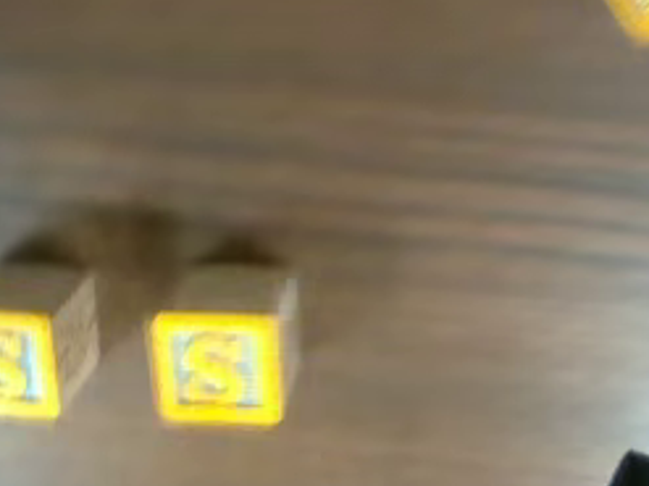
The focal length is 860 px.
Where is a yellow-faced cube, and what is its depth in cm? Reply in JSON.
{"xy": [19, 327], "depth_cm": 21.4}
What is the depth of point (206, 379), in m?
0.212
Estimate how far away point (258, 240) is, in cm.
23.0
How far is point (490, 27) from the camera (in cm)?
20.3
